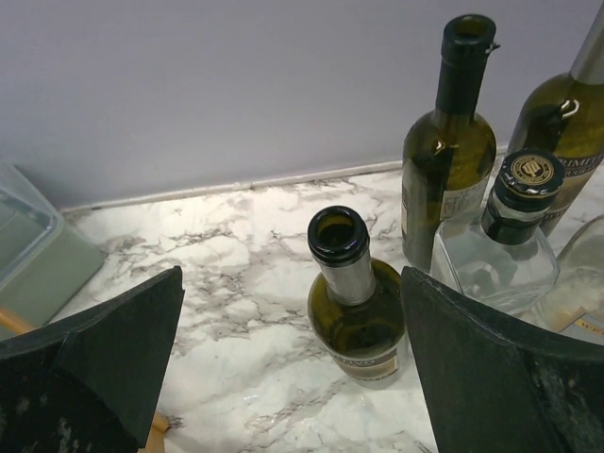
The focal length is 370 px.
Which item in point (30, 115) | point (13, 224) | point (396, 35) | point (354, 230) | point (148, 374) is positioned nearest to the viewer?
point (148, 374)

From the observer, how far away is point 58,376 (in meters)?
0.076

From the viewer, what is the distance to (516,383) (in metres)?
0.066

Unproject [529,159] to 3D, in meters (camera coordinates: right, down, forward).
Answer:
(0.111, -0.035, 0.181)

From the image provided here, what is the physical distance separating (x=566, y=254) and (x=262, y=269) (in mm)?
341

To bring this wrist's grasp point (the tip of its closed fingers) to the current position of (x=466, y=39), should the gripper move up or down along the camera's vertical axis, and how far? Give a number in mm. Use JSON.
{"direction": "up", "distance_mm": 131}

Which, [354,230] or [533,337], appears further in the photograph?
[354,230]

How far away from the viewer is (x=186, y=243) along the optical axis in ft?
1.816

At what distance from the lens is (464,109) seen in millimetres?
256

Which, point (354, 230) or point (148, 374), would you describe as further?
point (354, 230)

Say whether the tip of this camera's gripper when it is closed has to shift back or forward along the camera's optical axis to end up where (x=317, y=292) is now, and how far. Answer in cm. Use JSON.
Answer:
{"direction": "forward", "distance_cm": 10.1}

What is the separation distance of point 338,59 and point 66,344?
0.405 m

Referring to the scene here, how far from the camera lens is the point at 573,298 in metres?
0.315

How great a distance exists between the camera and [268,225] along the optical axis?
1.760 feet

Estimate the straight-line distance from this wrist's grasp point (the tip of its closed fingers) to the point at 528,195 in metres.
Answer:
0.121

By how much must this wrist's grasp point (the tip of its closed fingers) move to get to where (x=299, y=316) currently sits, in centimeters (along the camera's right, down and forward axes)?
(-0.1, 8.9, 30.9)

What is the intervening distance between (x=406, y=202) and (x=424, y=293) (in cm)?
25.1

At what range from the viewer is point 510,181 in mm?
179

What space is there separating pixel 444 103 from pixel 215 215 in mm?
394

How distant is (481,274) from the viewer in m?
0.244

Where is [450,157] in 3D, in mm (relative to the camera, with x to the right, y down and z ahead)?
(112, -55, 283)

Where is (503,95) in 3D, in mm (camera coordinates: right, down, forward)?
(245, -165, 452)

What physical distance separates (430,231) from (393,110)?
0.191 metres

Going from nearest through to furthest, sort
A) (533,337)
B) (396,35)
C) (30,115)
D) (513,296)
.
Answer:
(533,337) < (513,296) < (396,35) < (30,115)

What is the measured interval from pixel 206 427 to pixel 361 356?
0.266m

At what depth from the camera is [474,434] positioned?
0.084 m

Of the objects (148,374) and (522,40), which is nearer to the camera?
(148,374)
